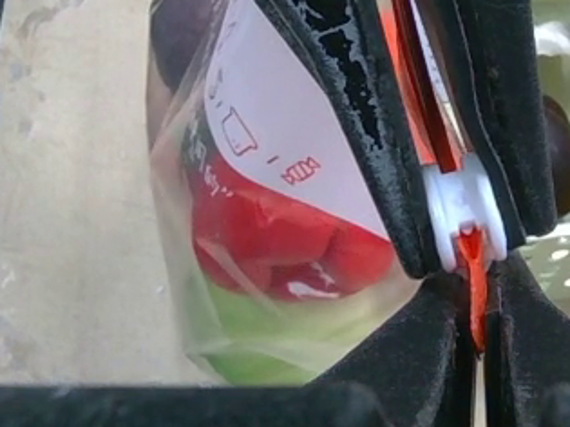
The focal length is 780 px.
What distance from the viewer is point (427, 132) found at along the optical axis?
10.5cm

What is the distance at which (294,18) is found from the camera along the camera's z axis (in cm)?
8.8

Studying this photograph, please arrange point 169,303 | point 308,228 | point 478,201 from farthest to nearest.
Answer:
point 169,303
point 308,228
point 478,201

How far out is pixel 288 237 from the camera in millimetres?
188

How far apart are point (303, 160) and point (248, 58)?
2.5cm

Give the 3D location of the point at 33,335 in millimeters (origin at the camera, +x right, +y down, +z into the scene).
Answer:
(-98, 49, 355)

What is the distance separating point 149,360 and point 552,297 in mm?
171

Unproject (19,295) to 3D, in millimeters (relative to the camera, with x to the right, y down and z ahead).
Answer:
(-107, 33, 366)

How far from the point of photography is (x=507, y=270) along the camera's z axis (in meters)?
0.11

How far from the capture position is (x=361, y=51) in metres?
0.09

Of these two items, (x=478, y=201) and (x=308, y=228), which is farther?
(x=308, y=228)

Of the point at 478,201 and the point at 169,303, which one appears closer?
the point at 478,201

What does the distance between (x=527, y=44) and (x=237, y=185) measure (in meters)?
0.11

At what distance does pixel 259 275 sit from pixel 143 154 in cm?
21.2

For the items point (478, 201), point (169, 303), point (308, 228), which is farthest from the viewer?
point (169, 303)

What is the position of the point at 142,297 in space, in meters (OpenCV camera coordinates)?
(-0.058, 0.035, 0.360)

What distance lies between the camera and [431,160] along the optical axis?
107 mm

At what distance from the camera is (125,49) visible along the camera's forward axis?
0.43 meters

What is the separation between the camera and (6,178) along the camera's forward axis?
398 millimetres

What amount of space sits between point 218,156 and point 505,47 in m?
0.11

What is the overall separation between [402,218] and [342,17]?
0.03m

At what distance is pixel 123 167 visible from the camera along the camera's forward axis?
0.40 m
